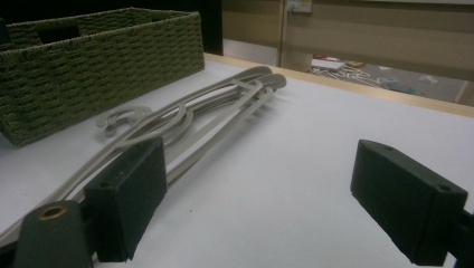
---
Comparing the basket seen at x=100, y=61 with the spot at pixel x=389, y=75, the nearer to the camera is the basket seen at x=100, y=61.
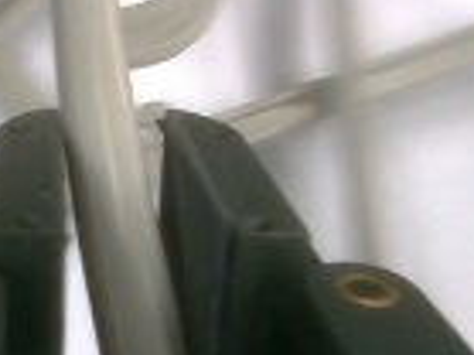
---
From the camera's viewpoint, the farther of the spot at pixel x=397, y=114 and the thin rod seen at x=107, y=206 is the spot at pixel x=397, y=114.
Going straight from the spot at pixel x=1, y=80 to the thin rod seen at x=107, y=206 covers 134 mm.
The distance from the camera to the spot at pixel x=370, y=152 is 223 mm.
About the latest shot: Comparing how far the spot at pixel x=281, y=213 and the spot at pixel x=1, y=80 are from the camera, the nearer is the spot at pixel x=281, y=213.
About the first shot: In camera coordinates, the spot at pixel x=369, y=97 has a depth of 422 mm.
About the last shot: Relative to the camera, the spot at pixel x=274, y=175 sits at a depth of 215 mm.
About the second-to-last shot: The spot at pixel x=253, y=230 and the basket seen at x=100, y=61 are 348 mm apart.
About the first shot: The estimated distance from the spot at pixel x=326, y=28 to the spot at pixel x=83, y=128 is 1665 mm.
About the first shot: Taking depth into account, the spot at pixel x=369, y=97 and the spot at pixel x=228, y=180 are 306 mm apart.
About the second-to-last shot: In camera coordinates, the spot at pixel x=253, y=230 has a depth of 218 mm.
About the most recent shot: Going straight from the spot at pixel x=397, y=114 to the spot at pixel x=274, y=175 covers 41 mm.
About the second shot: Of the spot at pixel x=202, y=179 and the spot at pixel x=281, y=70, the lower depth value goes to the spot at pixel x=202, y=179.
